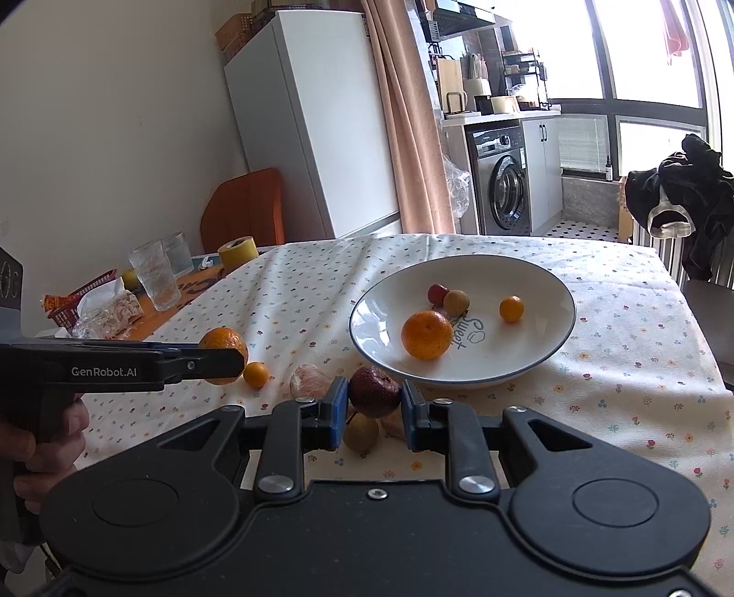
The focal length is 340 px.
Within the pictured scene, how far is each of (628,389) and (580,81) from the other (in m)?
2.835

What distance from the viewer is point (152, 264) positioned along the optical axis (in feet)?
1.765

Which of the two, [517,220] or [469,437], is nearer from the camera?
[469,437]

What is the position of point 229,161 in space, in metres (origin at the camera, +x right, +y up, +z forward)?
(-0.662, 0.637, 1.351)

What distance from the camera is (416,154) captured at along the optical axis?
48.64 inches

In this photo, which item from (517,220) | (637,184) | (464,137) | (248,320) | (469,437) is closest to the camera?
(469,437)

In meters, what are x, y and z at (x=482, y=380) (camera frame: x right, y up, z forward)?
(0.071, -0.051, 0.217)

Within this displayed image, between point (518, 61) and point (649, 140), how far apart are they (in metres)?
1.215

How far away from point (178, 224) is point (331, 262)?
1.081 metres

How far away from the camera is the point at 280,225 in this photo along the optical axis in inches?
46.39

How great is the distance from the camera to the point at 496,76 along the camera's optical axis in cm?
225.0

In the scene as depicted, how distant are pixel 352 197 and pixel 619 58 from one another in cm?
233.6

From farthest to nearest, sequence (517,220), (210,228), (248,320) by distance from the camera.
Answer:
(517,220), (210,228), (248,320)

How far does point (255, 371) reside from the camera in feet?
1.030

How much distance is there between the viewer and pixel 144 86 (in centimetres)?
97.7

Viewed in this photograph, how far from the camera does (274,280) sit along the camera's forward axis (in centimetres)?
53.7

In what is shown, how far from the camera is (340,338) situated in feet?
1.203

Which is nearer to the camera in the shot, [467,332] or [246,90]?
[467,332]

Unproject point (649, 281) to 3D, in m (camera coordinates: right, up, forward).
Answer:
(0.334, 0.026, 0.320)

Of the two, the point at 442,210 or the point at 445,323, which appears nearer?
the point at 445,323

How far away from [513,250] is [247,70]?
124.2 cm

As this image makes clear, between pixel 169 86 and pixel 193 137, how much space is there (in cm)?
28.6

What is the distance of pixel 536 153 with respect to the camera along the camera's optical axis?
198.7 centimetres
